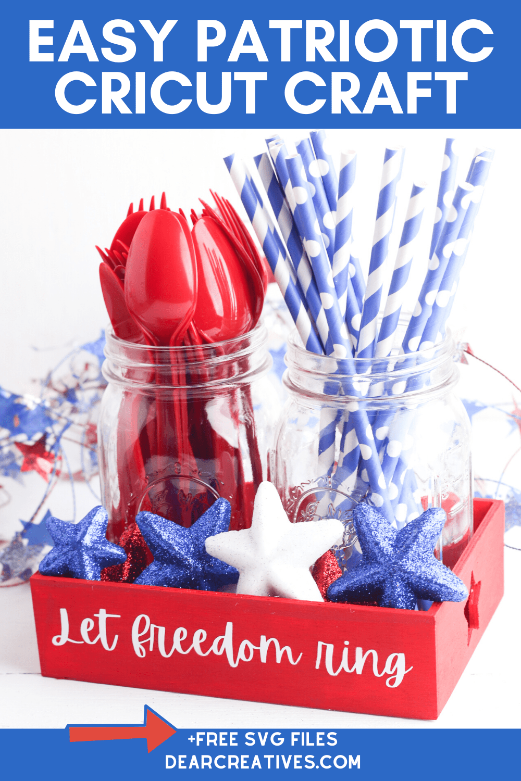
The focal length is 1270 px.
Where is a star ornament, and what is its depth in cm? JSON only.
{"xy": [276, 550], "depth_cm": 53.0}
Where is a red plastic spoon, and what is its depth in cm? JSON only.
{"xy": [165, 303], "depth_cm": 54.2}
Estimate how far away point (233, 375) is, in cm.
57.4
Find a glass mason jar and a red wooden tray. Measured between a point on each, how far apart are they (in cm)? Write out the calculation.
Glass mason jar: pixel (396, 435), depth ≈ 54.3 cm
Red wooden tray: pixel (264, 632), depth ≈ 52.4 cm
Difference across the image ≈ 9.8 cm
Depth difference = 54.3 - 52.4 = 1.9 cm
Straight-line distance = sqrt(difference across the image^2 + depth difference^2) = sqrt(9.8^2 + 1.9^2) = 10.0 cm
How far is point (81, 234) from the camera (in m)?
0.708
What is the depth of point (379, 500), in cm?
54.2
